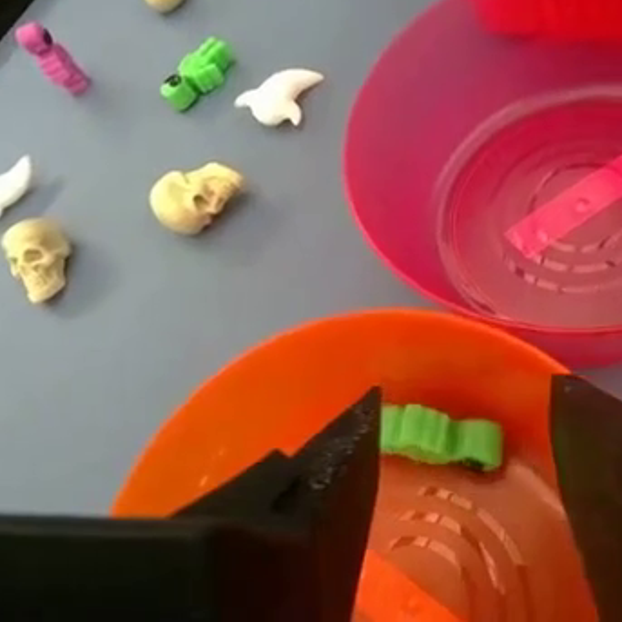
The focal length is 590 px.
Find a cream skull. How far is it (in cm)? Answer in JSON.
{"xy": [37, 256], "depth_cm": 22.5}
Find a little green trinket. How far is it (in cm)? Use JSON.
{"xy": [443, 436], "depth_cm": 14.4}
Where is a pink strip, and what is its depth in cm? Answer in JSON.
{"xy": [584, 200], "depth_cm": 17.7}
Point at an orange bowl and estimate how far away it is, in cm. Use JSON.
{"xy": [265, 396], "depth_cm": 13.8}
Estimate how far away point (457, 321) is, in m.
0.122
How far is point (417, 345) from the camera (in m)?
0.132
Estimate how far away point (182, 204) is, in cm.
20.8
